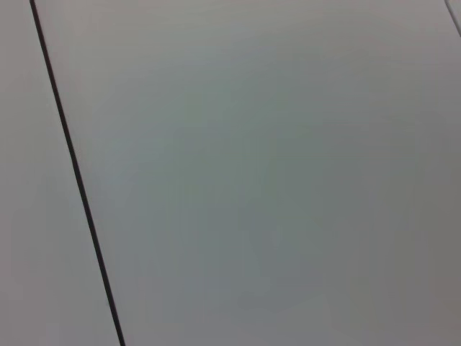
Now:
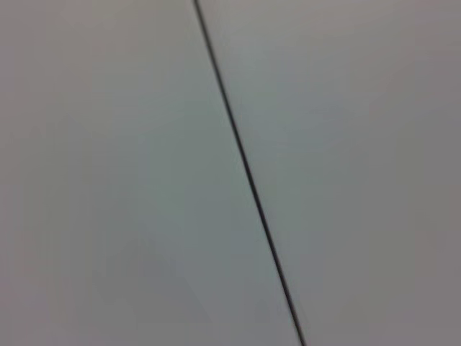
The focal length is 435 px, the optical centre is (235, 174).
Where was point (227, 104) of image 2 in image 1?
[58, 106]
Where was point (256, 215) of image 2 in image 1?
[82, 224]
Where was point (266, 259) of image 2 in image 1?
[89, 271]
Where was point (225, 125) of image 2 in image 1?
[54, 127]
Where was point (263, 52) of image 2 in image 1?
[102, 59]
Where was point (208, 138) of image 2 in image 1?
[33, 139]
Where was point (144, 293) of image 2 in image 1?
out of view
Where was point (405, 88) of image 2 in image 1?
[234, 111]
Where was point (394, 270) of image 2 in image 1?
[215, 279]
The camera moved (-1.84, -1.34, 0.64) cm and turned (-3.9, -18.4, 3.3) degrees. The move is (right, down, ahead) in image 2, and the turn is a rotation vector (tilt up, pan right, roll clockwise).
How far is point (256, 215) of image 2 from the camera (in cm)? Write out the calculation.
Same point in image 1: (82, 224)
Lens distortion: small
Without the rotation = (82, 224) rotated by (3.9, 18.4, -3.3) degrees = (230, 196)
Disparity in x = 230 - 256 = -26 px
Pixels from centre = 230 - 235 = -5 px
Depth = (focal length * move right - pixels from centre * move ahead) / disparity = (435 * (-1.84) - (-5) * 0.64) / (-26) = (-800.4 - (-3.2)) / (-26) = -797.2 / (-26) = 30.7 cm
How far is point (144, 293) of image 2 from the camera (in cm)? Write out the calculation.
Same point in image 1: out of view, so can't triangulate
Depth ~ 31.3 cm
